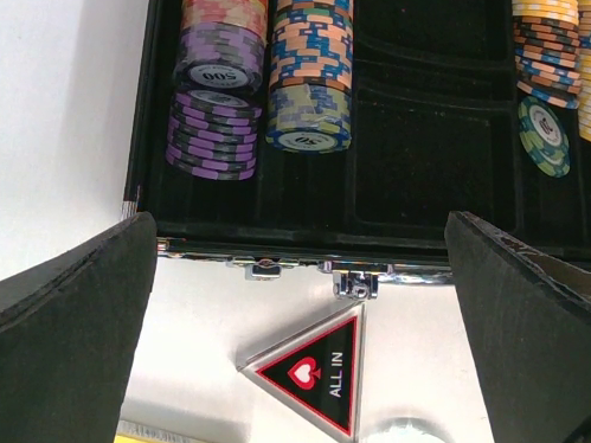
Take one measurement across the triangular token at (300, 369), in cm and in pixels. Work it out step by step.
Actual span ≈ 5.7 cm
Edge pixels: (244, 366), (359, 374)
Span in the image = √((359 − 244)² + (374 − 366)²) = 115 px
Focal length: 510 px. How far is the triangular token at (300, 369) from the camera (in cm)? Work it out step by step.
Depth = focal length × actual span / span in the image = 510 × 5.7 / 115 = 25.3 cm
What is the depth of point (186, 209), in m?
0.212
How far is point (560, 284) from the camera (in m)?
0.091
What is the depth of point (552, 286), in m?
0.090
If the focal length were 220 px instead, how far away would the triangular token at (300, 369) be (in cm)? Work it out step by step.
Depth = focal length × actual span / span in the image = 220 × 5.7 / 115 = 10.9 cm
